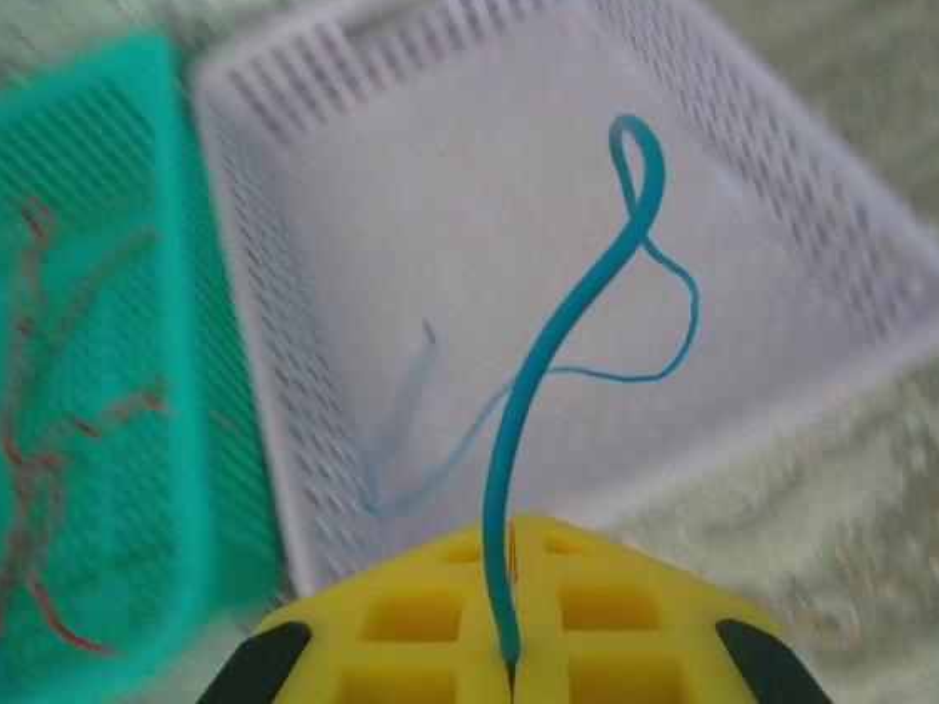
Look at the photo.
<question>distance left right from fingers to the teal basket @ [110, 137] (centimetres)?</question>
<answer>25.1 centimetres left to line up with the teal basket @ [110, 137].</answer>
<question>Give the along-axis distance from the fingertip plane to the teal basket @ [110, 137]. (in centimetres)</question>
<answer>It's 35.1 centimetres.</answer>
